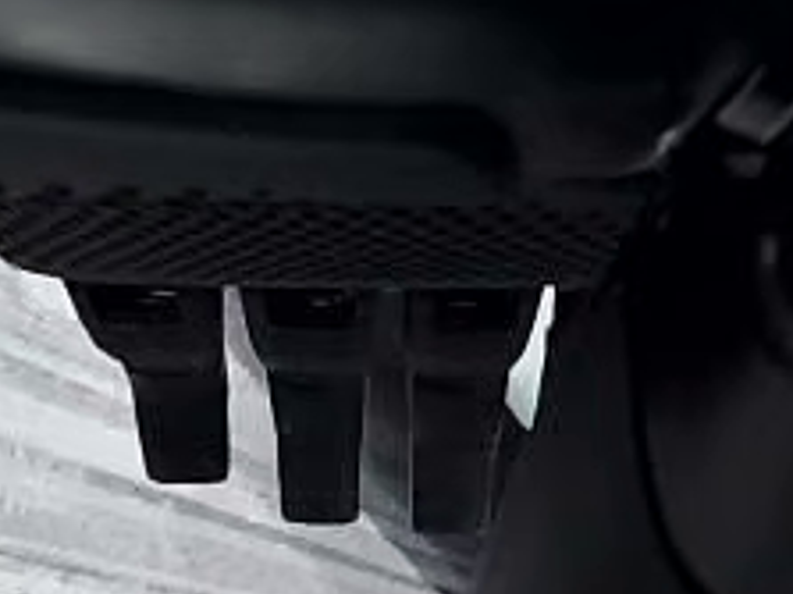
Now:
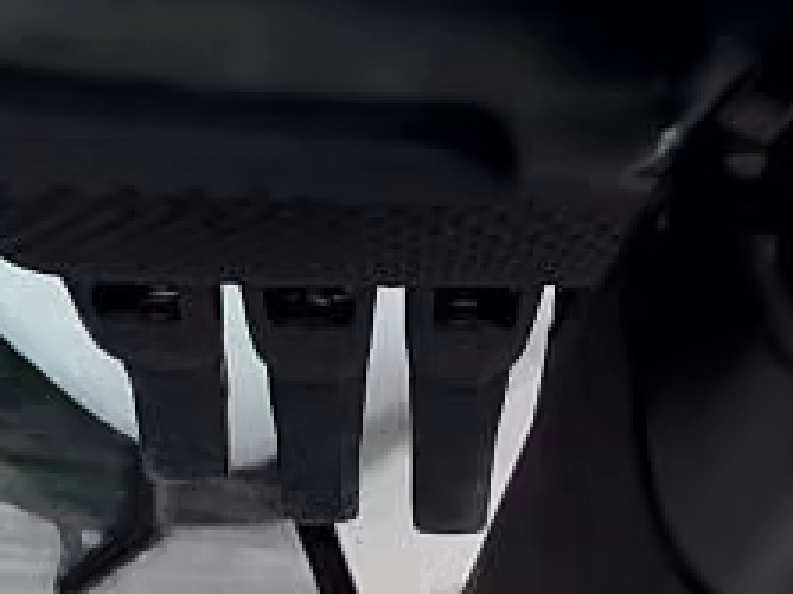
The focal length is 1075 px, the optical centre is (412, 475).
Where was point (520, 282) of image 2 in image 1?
on the gripper
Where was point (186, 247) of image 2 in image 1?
on the gripper
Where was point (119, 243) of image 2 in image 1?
on the gripper
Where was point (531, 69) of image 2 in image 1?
on the gripper
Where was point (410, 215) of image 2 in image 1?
on the gripper
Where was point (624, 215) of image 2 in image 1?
on the gripper
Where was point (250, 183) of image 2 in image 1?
on the gripper
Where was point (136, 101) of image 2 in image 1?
on the gripper
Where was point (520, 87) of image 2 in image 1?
on the gripper
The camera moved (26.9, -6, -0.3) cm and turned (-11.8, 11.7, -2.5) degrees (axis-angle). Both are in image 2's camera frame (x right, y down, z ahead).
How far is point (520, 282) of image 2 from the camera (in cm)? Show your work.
In image 1: it moves with the camera, so can't triangulate
Estimated depth ≈ 7.9 cm
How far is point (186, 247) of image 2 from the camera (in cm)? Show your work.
In image 1: it moves with the camera, so can't triangulate
Estimated depth ≈ 7.8 cm
